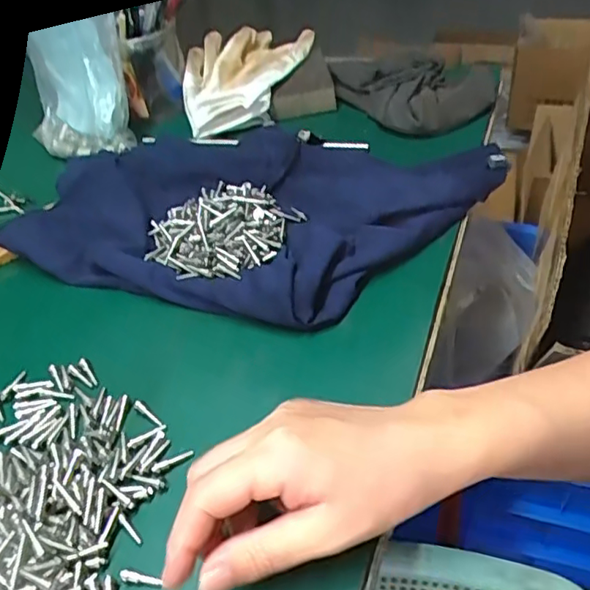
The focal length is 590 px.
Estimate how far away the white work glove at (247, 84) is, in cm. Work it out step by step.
Edge pixels: (187, 55), (308, 55)
Physical size: about 13.2 cm
Size in the image = 308 - 187 = 121 px
Distance from the camera = focal length * physical size / size in the image = 590 * 13.2 / 121 = 64.4 cm
